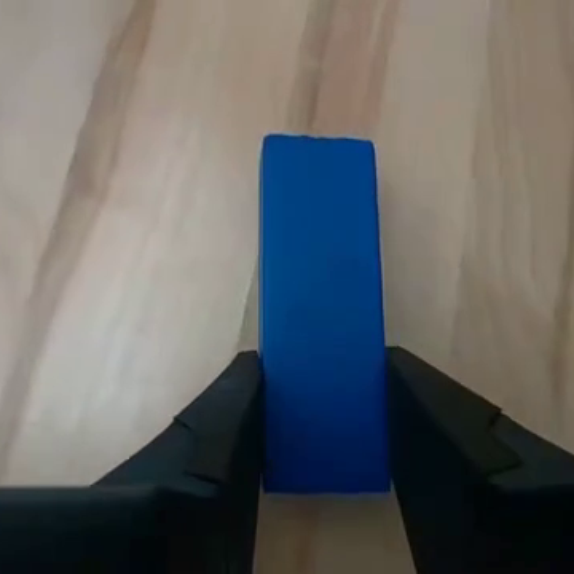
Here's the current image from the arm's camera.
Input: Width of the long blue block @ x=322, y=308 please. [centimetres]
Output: approx. 2.1 centimetres
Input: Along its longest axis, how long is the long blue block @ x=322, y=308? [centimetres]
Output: approx. 6.3 centimetres
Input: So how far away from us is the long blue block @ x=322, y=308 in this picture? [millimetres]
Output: approx. 91 millimetres
